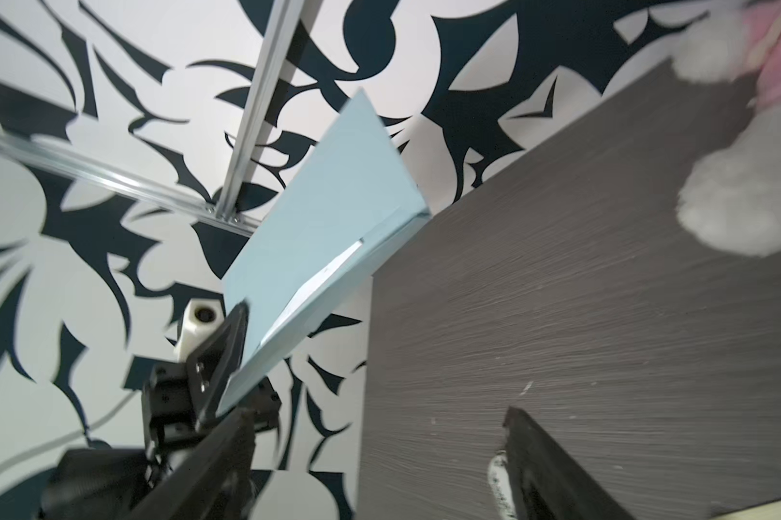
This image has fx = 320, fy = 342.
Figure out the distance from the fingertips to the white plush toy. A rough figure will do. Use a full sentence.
The gap between the jaw tips and the white plush toy is about 251 mm.
